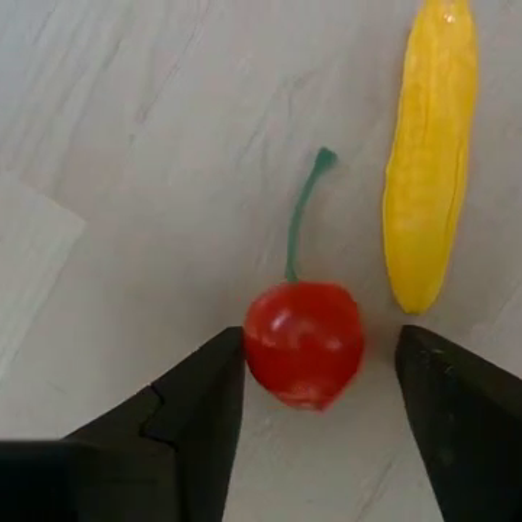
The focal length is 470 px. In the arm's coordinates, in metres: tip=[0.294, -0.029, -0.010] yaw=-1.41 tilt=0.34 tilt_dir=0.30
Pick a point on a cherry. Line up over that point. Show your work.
Cherry: at (303, 332)
Spot straight below the gripper: (311, 347)
Gap right in the picture ≈ -0.002 m
Gap up in the picture ≈ 0.006 m
Picture right, in the arm's axes = (cos(yaw), sin(yaw)) = (cos(-1.41), sin(-1.41)) = (0.160, -0.987)
Picture up, in the arm's axes = (-sin(yaw), cos(yaw)) = (0.987, 0.160)
Move = gap right · picture right + gap up · picture up = -0.002 · (0.160, -0.987) + 0.006 · (0.987, 0.160) = (0.006, 0.003) m
New position = tip + move = (0.294, -0.029) + (0.006, 0.003) = (0.300, -0.026) m
Distance to move = √(0.006² + 0.003²) = 0.007 m
Lined up to begin with (within 0.02 m)? 0.007 < 0.02, so yes
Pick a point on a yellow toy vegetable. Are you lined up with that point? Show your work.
Yellow toy vegetable: at (427, 168)
Spot straight below the gripper: (311, 347)
Gap right in the picture ≈ 0.024 m
Gap up in the picture ≈ 0.039 m
Picture right, in the arm's axes = (cos(yaw), sin(yaw)) = (cos(-1.41), sin(-1.41)) = (0.160, -0.987)
Picture up, in the arm's axes = (-sin(yaw), cos(yaw)) = (0.987, 0.160)
Move = gap right · picture right + gap up · picture up = 0.024 · (0.160, -0.987) + 0.039 · (0.987, 0.160) = (0.042, -0.017) m
New position = tip + move = (0.294, -0.029) + (0.042, -0.017) = (0.336, -0.046) m
Distance to move = √(0.042² + (-0.017)²) = 0.045 m
Lined up (within 0.02 m)? 0.045 ≥ 0.02, so no
